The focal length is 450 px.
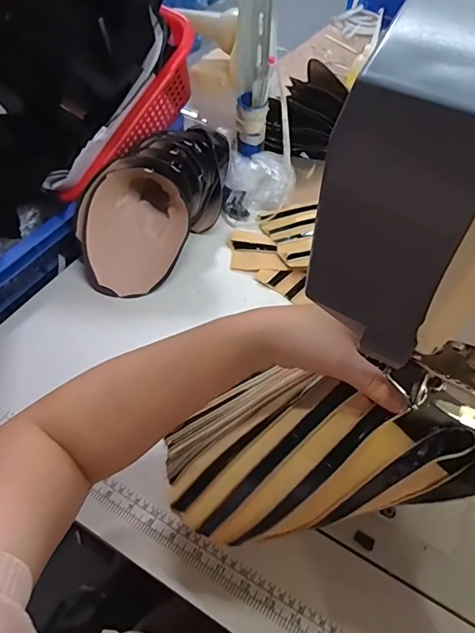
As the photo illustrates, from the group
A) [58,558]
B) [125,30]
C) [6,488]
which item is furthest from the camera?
[58,558]

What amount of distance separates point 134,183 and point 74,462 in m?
0.45

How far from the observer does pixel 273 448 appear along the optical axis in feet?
1.13

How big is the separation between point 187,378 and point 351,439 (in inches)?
5.07

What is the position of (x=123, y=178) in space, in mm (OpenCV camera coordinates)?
(-163, -198, 648)

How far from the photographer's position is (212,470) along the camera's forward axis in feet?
1.18

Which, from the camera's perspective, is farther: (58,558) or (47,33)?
(58,558)

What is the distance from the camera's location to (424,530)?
1.422 ft

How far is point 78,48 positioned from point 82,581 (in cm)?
105.8

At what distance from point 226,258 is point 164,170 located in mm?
147

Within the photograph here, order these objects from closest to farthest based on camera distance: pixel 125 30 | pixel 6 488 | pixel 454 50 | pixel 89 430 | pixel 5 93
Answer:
pixel 454 50
pixel 6 488
pixel 89 430
pixel 125 30
pixel 5 93

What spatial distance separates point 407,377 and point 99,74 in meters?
0.58

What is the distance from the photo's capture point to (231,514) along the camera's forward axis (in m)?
0.35

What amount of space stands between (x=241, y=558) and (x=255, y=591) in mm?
30

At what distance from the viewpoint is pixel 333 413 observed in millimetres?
333

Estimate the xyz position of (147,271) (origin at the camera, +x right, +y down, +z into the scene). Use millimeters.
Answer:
(-122, -61, 616)

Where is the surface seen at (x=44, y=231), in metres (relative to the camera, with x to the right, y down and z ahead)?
(-0.251, -0.112, 0.590)

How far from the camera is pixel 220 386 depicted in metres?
0.36

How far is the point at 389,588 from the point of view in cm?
41.3

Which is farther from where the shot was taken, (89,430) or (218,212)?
(218,212)

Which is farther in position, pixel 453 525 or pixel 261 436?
pixel 453 525

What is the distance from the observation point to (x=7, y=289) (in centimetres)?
59.8

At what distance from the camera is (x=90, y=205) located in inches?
23.61
